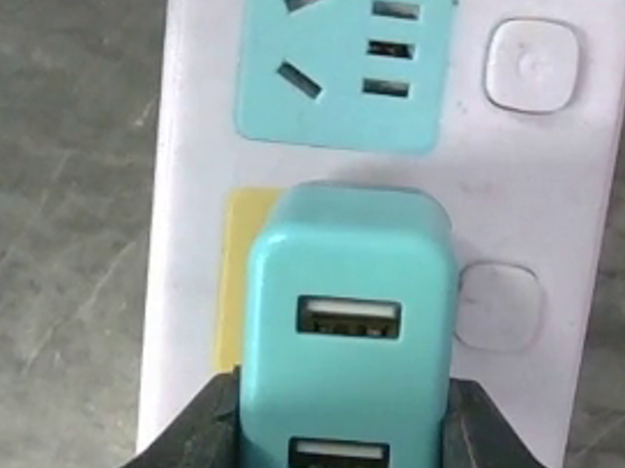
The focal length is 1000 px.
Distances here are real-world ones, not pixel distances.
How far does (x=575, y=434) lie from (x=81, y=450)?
0.133 meters

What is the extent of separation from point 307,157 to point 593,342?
0.296 feet

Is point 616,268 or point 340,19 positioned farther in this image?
point 616,268

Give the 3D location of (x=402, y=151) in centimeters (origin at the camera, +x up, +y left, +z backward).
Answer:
(1.4, -1.5, -16.5)

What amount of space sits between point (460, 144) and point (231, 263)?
43 millimetres

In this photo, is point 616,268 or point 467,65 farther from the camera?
point 616,268

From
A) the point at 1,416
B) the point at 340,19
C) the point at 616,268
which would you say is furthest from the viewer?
the point at 1,416

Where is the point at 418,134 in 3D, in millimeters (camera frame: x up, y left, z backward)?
(16, -18, -165)

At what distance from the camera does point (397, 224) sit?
0.405 feet

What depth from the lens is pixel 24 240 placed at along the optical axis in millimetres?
281

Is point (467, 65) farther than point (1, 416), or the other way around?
point (1, 416)

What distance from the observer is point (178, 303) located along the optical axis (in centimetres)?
17.0

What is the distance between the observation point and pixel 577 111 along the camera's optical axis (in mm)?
164

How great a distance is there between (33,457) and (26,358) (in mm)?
27

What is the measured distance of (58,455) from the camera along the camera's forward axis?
10.87 inches

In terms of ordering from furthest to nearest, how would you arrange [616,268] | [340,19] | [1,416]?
[1,416], [616,268], [340,19]

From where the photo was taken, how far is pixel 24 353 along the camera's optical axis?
281 millimetres

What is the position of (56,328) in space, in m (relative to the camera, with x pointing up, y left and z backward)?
(-0.026, 0.069, -0.277)

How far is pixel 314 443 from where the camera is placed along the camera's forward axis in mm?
123

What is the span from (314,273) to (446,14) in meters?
0.061

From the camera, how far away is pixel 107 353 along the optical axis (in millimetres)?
270

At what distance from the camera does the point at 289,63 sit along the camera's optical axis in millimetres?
164

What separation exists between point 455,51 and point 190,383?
0.071m
